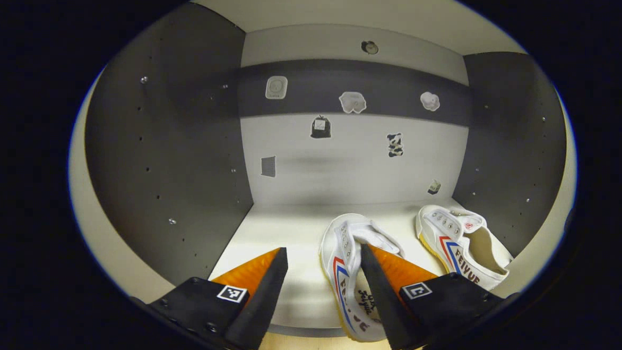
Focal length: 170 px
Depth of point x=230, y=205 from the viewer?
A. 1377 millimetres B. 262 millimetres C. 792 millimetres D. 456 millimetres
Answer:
B
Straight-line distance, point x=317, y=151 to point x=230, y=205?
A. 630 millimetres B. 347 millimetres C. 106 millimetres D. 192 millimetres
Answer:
D
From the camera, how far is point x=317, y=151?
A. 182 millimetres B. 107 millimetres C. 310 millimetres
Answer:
C
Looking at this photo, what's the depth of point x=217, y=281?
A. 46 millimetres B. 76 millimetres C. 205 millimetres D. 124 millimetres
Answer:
B
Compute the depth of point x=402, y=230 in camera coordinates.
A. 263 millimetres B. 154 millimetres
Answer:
A
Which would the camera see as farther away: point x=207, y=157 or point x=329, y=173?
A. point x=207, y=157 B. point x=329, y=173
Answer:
B
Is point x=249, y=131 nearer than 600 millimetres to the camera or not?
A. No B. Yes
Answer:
B
